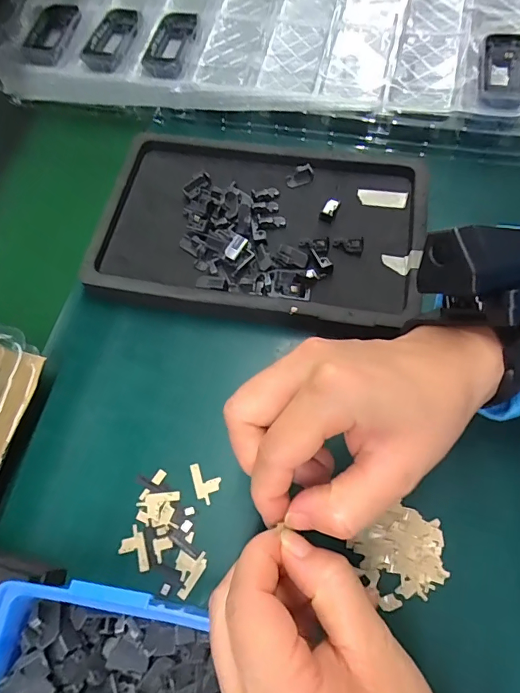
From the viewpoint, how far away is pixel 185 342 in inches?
12.46

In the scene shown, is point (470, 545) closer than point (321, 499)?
No

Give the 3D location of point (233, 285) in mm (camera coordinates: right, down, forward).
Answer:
(-20, -45, 321)

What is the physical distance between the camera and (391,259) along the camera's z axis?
1.076ft

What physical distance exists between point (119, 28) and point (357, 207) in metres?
0.29

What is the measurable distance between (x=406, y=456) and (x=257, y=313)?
158 mm

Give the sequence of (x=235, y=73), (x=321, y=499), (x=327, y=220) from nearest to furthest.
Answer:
1. (x=321, y=499)
2. (x=327, y=220)
3. (x=235, y=73)

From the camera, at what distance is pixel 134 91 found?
39.2 centimetres

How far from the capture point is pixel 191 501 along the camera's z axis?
27.5 centimetres

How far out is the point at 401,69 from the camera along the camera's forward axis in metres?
0.38

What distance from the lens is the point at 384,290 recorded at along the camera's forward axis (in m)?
0.32

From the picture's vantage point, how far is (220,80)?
1.236 feet

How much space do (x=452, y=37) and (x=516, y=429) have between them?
1.153ft

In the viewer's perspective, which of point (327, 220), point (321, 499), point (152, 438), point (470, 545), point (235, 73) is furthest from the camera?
point (235, 73)

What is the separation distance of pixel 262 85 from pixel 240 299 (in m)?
0.20

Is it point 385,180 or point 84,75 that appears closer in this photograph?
point 385,180

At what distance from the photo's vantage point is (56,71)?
40.7cm

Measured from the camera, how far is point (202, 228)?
33.2cm

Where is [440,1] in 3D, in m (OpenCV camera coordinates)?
(0.169, -0.324, 0.409)

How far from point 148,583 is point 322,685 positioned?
0.478 feet

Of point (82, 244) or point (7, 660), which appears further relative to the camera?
point (82, 244)

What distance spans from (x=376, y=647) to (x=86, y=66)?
0.48 meters

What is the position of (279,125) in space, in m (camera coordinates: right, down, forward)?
(0.017, -0.195, 0.386)
